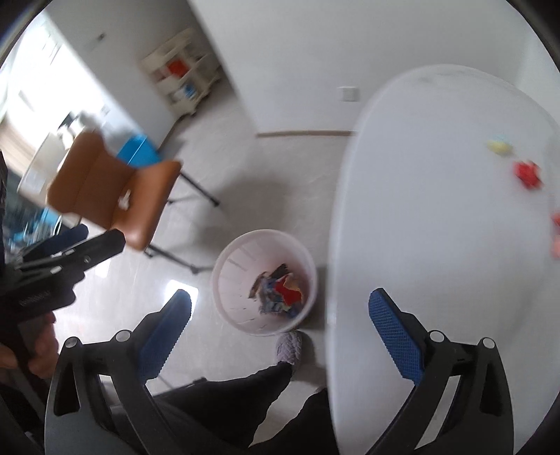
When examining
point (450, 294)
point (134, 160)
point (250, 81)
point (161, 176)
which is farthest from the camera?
point (134, 160)

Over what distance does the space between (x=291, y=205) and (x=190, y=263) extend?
669 mm

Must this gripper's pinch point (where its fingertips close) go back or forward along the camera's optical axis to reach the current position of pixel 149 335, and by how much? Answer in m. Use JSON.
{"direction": "back", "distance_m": 0.062}

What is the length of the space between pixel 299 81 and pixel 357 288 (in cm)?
112.6

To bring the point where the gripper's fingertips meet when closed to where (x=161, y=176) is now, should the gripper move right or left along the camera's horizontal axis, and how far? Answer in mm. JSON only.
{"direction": "left", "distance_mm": 549}

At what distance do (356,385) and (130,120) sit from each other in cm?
212.8

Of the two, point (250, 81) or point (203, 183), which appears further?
point (203, 183)

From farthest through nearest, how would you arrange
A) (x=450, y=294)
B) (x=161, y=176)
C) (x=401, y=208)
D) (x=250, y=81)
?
(x=250, y=81) → (x=161, y=176) → (x=401, y=208) → (x=450, y=294)

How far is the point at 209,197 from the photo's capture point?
1.214m

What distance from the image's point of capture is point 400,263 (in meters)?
0.220

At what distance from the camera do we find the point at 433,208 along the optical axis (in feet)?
0.756

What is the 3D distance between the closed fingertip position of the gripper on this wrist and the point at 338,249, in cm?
13.7

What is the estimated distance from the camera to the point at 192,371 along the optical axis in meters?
0.942

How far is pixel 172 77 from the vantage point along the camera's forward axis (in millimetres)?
1404

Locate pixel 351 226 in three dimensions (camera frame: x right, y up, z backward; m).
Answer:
(0.087, 0.006, -0.253)

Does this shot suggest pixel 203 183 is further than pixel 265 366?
Yes

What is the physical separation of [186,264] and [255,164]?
2.443ft

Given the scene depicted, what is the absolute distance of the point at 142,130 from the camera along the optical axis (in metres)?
1.507

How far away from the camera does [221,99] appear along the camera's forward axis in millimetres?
1821

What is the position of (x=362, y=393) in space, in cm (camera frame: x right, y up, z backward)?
(9.0, -17.8, -17.6)

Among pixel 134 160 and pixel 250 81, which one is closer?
pixel 250 81

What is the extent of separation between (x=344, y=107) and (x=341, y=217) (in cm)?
109.9

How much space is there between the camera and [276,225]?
3.734 ft

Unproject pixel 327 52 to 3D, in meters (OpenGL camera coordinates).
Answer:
(0.226, 0.841, -0.743)

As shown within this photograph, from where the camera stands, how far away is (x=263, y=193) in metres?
1.240

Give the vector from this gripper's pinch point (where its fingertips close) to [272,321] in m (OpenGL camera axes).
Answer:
(-0.021, -0.216, -0.444)

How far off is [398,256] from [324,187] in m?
0.972
